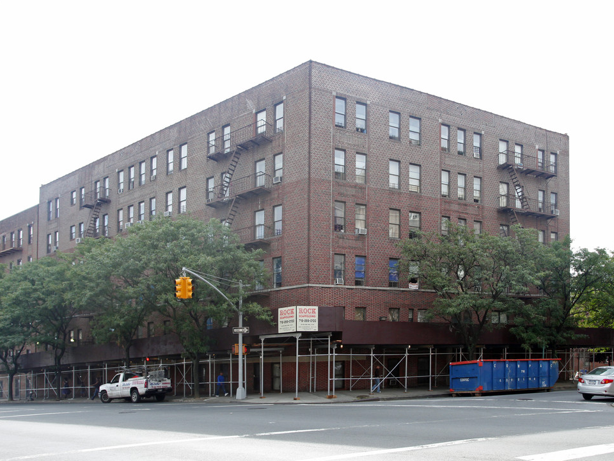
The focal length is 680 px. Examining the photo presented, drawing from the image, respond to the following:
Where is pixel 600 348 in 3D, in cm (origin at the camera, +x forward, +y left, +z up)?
(5652, -2432, -976)

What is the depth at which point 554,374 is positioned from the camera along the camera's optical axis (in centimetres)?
3956

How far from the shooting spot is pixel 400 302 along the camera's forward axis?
43872mm

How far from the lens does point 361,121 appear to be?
44217mm

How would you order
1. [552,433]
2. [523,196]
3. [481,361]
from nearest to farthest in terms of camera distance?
[552,433], [481,361], [523,196]

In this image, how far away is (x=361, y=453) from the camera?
12836mm

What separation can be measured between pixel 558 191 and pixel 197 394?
105 ft

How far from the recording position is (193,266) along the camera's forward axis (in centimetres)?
3763

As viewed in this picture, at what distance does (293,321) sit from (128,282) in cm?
1165

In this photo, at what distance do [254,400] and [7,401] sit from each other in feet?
114

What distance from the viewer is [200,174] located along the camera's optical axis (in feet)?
164

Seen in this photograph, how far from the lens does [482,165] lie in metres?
49.7

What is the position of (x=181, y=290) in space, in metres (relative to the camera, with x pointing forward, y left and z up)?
(29.19, 5.34, -2.55)

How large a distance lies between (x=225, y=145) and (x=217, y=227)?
923 centimetres

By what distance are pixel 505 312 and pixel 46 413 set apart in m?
27.8

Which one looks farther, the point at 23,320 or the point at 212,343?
the point at 23,320

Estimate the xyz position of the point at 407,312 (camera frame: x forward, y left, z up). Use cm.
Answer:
(4412, -647, -527)

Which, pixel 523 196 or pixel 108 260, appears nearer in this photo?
pixel 108 260

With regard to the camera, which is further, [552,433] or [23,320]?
[23,320]

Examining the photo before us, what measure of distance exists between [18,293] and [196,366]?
17690 mm

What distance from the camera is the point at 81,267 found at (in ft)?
150

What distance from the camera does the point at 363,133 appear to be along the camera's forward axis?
144ft

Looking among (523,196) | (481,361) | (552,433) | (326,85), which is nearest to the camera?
(552,433)
